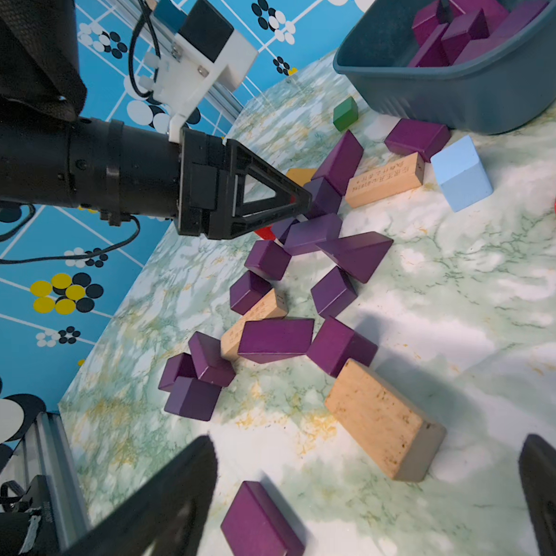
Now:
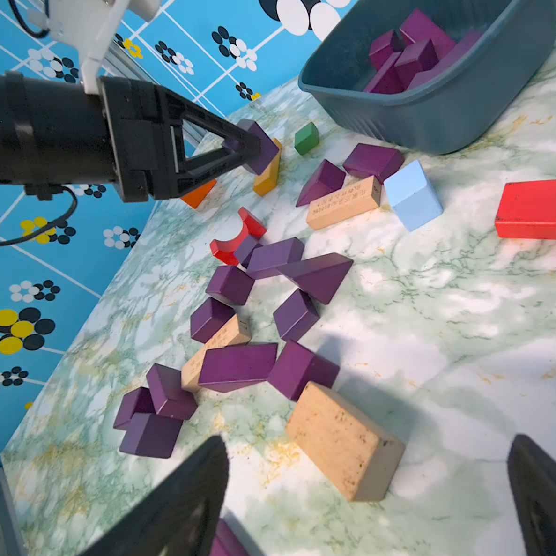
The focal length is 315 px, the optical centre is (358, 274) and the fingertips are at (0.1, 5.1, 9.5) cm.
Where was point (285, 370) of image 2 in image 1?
[324, 346]
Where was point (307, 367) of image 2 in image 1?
[348, 345]
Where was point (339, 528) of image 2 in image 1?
[376, 503]
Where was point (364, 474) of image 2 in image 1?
[407, 455]
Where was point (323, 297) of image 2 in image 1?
[362, 276]
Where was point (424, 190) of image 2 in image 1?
[475, 168]
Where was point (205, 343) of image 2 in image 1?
[244, 314]
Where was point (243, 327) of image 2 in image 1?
[280, 301]
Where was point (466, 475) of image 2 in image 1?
[511, 465]
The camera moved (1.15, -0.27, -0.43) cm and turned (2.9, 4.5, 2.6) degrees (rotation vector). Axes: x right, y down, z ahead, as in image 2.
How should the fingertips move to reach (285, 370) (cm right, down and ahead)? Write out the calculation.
Same point in image 1: (324, 346)
Lens distortion: small
Corrected for the turn = (324, 346) rotated by (-2.9, -4.5, -2.6) degrees = (302, 366)
Parallax in x = 302 - 285 = 17 px
Pixels from centre = 302 - 358 = -56 px
Depth = (focal length · move right - pixels from centre · move ahead) / parallax = (315 · 1.15 - (-56) · (-0.43)) / 17 = (362.25 - 24.08) / 17 = 338.17 / 17 = 19.9 cm
Right of the camera ≈ -4.6 cm
Down from the camera ≈ 5.7 cm
From the fingertips = (right, down, depth) - fingertips = (-4.6, 5.7, 19.9) - (0.1, 5.1, 9.5) = (-4.7, 0.6, 10.4) cm
Between the fingers? no
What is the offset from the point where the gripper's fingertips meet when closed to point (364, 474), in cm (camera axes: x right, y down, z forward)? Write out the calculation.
Same point in image 1: (407, 455)
Lens distortion: small
Corrected for the turn = (407, 455) rotated by (-2.9, -4.5, -2.6) degrees = (392, 473)
Parallax in x = 392 - 364 = 28 px
Pixels from centre = 392 - 358 = 34 px
Depth = (focal length · move right - pixels from centre · move ahead) / parallax = (315 · 1.15 - 34 · (-0.43)) / 28 = (362.25 - (-14.62)) / 28 = 376.87 / 28 = 13.5 cm
Right of the camera ≈ 0.2 cm
Down from the camera ≈ 8.1 cm
From the fingertips = (right, down, depth) - fingertips = (0.2, 8.1, 13.5) - (0.1, 5.1, 9.5) = (0.1, 3.0, 4.0) cm
Between the fingers? no
